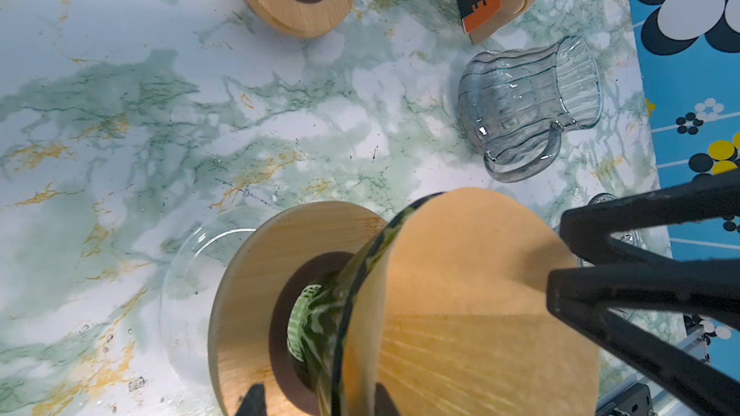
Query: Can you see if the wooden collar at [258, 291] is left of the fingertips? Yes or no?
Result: yes
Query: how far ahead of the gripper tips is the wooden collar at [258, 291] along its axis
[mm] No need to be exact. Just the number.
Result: 52
